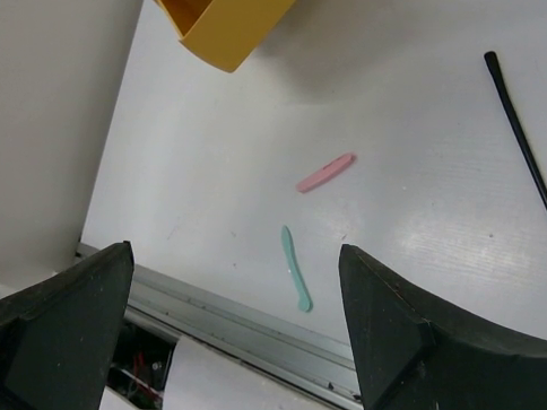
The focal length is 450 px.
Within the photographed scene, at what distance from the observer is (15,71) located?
0.765 m

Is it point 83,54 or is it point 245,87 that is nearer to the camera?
point 245,87

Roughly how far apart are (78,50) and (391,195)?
0.700 meters

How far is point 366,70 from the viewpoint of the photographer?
0.513 m

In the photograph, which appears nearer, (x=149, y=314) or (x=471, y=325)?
(x=471, y=325)

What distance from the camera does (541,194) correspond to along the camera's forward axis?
1.249 feet

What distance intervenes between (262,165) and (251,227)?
0.272 feet

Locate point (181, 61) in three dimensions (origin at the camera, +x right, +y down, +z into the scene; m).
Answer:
(-0.157, -0.243, 0.740)

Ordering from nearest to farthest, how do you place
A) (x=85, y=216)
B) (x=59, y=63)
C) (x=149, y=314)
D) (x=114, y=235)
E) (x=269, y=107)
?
1. (x=269, y=107)
2. (x=149, y=314)
3. (x=114, y=235)
4. (x=59, y=63)
5. (x=85, y=216)

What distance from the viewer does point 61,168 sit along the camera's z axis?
0.849 m

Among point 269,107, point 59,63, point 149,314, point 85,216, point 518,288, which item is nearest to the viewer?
point 518,288

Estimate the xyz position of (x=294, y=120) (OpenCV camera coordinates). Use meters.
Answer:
(0.026, -0.108, 0.564)

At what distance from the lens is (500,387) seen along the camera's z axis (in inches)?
2.20

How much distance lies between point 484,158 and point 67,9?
0.790 meters

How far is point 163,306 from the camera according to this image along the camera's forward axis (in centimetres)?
65.3

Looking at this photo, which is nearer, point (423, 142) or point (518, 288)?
point (518, 288)

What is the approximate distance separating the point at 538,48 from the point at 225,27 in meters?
0.298

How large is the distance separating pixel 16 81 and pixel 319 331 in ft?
2.255

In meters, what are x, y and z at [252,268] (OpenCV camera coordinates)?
(-0.027, 0.079, 0.559)

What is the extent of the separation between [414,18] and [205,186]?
34.6 cm

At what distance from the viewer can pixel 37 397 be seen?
0.084m

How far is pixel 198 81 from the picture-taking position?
70.2 centimetres

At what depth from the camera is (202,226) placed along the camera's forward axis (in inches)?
24.77
